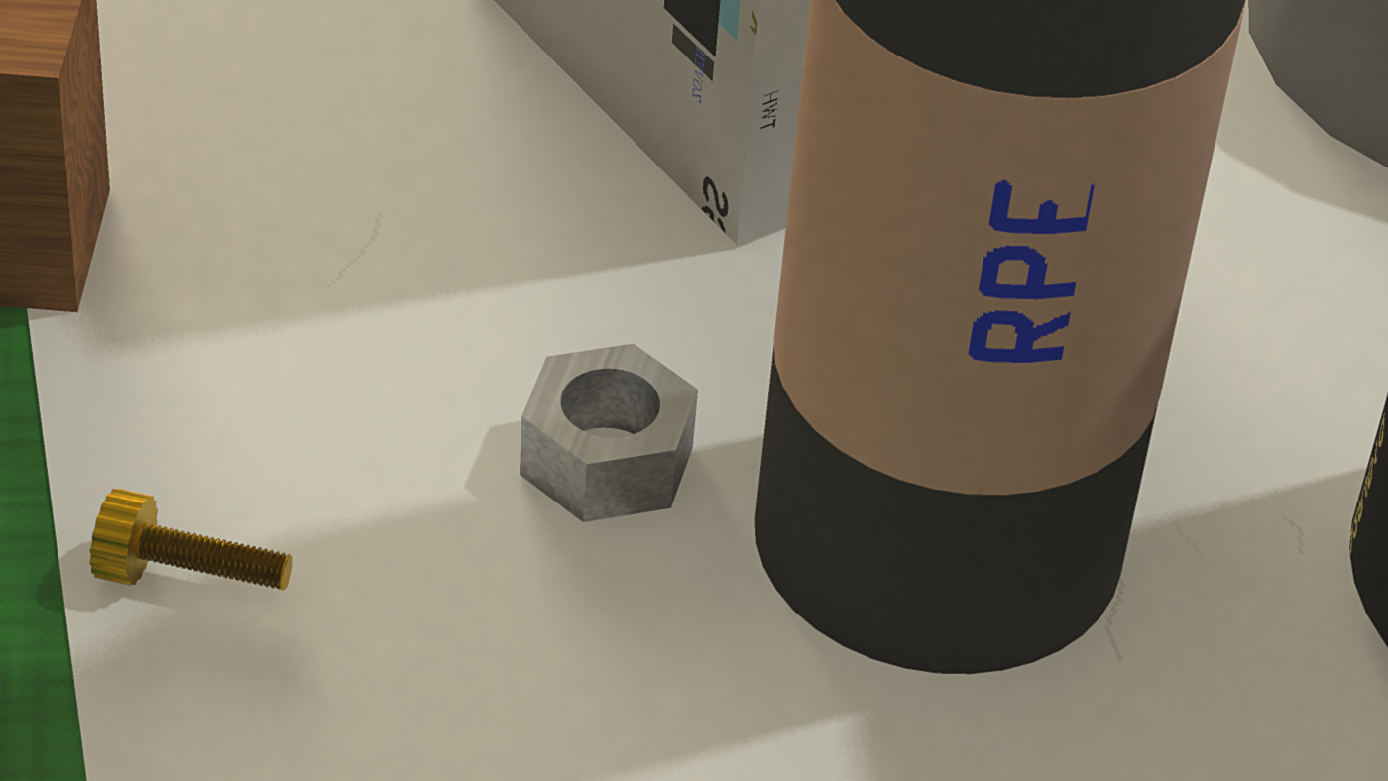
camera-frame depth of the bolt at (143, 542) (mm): 533
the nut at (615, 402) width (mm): 28
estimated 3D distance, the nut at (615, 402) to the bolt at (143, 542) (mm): 83
